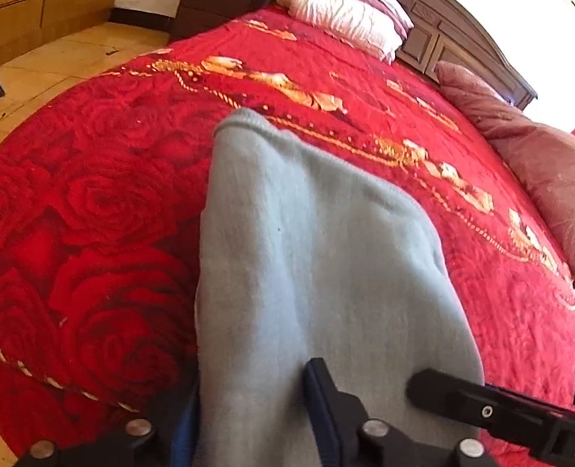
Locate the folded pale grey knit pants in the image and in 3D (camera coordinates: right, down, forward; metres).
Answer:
(310, 269), at (0.010, 0.015, 0.135)

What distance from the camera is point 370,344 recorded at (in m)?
0.131

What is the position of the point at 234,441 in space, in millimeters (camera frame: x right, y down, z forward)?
(-14, 58, 78)

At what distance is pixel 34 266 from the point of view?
0.119 metres

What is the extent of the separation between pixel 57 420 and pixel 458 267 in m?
0.313

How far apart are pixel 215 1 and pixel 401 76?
1.051 meters

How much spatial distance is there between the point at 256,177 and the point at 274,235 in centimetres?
2.6

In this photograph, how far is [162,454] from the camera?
59 millimetres

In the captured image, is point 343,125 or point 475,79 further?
point 475,79

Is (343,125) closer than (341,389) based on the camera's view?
No

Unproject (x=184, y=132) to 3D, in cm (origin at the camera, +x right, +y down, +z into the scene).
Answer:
(-7.7, -8.0, 23.6)

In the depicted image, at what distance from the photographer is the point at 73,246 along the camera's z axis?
0.437ft

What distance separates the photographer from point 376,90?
2.398 feet

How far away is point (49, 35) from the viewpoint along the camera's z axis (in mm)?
1222

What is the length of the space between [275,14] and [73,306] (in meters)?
1.442

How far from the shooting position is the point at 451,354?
13.5cm

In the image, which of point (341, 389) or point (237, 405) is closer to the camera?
point (237, 405)

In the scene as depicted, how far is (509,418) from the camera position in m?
0.098
